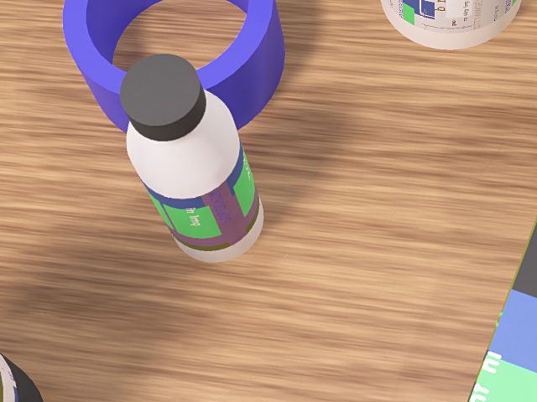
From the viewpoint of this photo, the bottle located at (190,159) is 0.432 m away.
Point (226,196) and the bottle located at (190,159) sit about 0.038 m from each other.
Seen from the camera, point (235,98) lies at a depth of 0.521 m.
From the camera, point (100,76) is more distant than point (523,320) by 0.087 m.
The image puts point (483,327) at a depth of 0.492 m.
